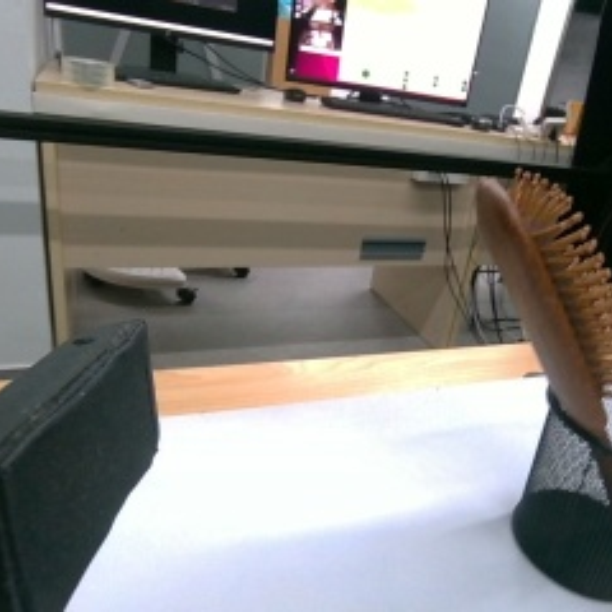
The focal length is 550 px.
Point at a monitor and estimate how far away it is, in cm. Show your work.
Pixel: (376, 47)
Opposite edges: (289, 53), (475, 53)
Apparent span = 475 - 289 = 186 px
True span ~ 59.7 cm
Distance = focal length * true span / apparent span = 550 * 59.7 / 186 = 176.5 cm
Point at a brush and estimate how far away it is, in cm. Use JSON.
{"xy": [539, 243], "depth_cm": 23.0}
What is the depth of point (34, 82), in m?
1.108
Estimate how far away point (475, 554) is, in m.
0.317
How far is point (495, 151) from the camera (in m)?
1.594
